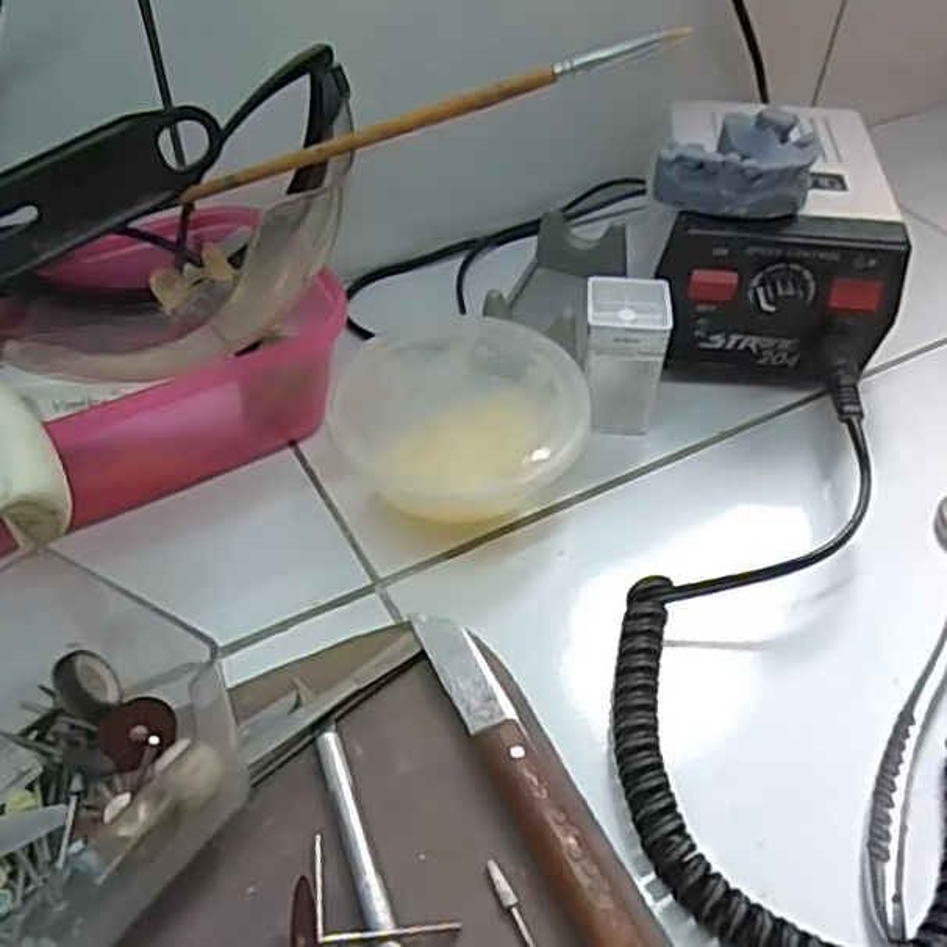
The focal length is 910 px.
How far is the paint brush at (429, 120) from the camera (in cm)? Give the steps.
Edge pixels: (180, 201), (691, 30)
Physical span parallel to the image plane ≈ 19.2 cm
Span in the image = √((691 - 180)² + (201 - 30)²) = 539 px
Distance from the camera = focal length × physical span / span in the image = 910 × 19.2 / 539 = 32.4 cm
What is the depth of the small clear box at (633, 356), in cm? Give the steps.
Edge pixels: (630, 277), (623, 435)
Physical span parallel to the image plane ≈ 6.9 cm
Span in the image = √((630 - 623)² + (435 - 277)²) = 158 px
Distance from the camera = focal length × physical span / span in the image = 910 × 6.9 / 158 = 39.7 cm
